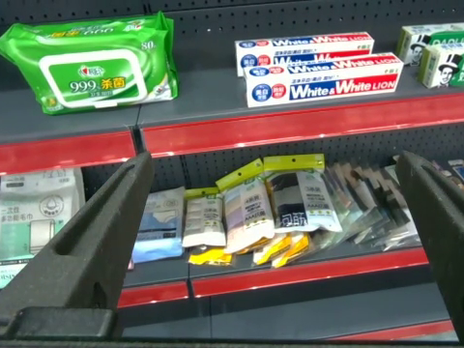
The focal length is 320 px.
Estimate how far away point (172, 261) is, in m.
0.738
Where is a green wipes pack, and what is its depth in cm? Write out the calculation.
Location: (96, 64)
Edge pixels: (20, 70), (172, 58)
Apparent span = √((172 − 20)² + (70 − 58)²) = 152 px
True span ≈ 18.3 cm
Distance = focal length × true span ÷ apparent span = 320 × 18.3 ÷ 152 = 38.5 cm
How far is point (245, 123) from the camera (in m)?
0.419
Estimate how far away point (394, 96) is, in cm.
43.0
